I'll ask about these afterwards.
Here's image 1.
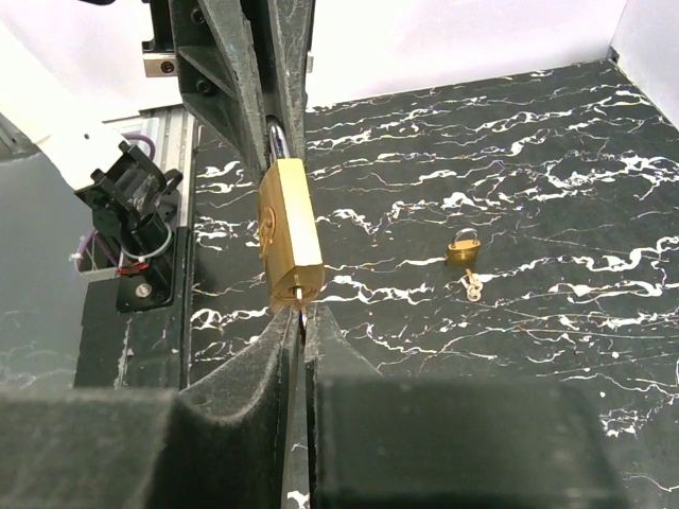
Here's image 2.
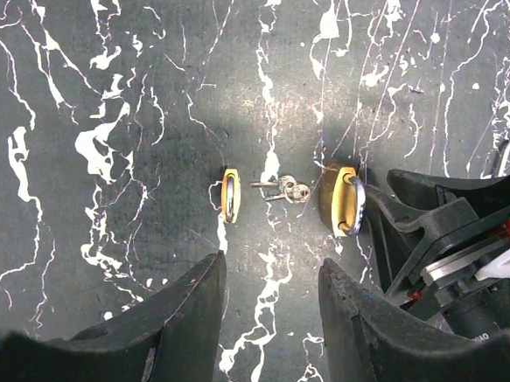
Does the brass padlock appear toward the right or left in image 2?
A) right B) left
A) right
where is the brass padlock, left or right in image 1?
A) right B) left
A) right
